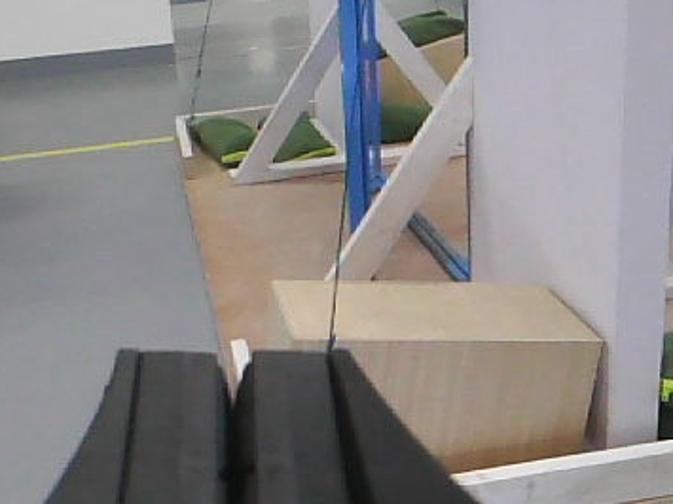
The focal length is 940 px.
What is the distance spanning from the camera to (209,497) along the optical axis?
0.09 m

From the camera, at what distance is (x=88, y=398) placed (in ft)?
6.36

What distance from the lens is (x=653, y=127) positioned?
1.39m

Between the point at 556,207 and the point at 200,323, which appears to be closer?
the point at 556,207

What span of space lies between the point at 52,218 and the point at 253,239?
720mm

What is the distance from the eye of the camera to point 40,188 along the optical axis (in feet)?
10.42

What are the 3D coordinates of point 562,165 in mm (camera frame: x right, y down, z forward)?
(368, -144, 1593)

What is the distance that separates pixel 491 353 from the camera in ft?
4.92

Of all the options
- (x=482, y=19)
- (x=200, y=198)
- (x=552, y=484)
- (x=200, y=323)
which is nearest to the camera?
(x=552, y=484)

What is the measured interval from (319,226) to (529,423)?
1.23 meters

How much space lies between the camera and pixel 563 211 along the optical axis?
5.294 feet

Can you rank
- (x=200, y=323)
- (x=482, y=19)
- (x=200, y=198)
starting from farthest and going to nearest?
(x=200, y=198) > (x=200, y=323) > (x=482, y=19)

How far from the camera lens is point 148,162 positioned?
3.40m

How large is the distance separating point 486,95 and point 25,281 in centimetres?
133.8

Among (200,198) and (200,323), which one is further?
(200,198)

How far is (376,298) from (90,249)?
1329mm

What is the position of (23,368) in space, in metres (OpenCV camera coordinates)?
(-0.694, 0.261, 2.059)

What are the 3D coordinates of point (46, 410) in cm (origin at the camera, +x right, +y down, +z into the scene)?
(-58.9, 32.3, 189.6)

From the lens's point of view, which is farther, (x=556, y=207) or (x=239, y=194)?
(x=239, y=194)

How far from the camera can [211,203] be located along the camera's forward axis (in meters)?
2.89

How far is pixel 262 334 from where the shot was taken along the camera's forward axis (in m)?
2.11

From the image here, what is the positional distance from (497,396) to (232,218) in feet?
4.58

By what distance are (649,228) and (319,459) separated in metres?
1.43
